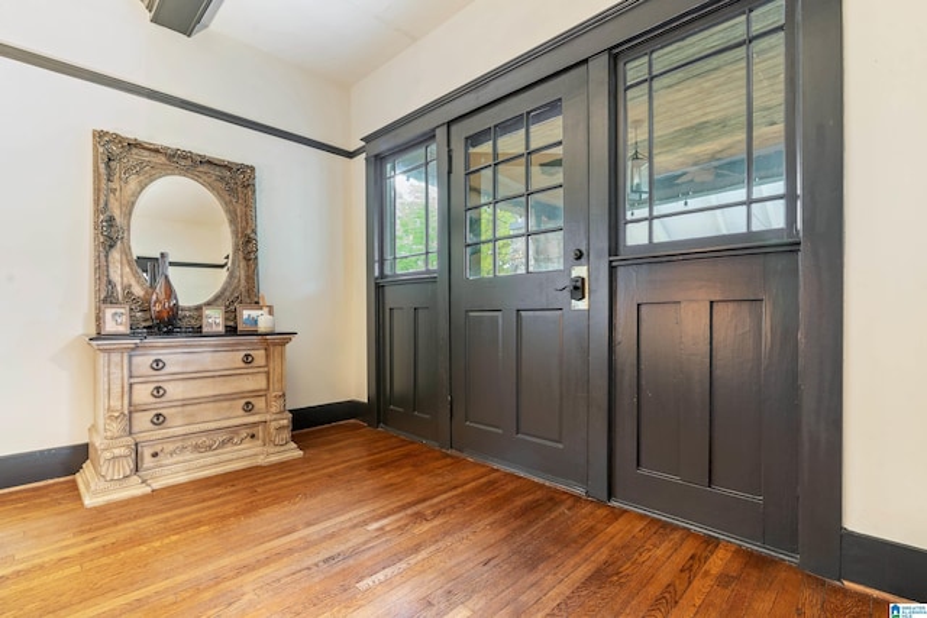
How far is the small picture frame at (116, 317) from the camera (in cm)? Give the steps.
Opposite edges: (115, 304), (115, 334)
Real span ≈ 17.5 cm
Span in the image = 334 - 304 = 30 px
Focal length ≈ 420 px
Depth = focal length * real span / span in the image = 420 * 17.5 / 30 = 245.0 cm
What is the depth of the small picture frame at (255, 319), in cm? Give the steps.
Opposite edges: (236, 318), (273, 318)
Real span ≈ 26.3 cm
Span in the image = 273 - 236 = 37 px
Depth = focal length * real span / span in the image = 420 * 26.3 / 37 = 298.5 cm
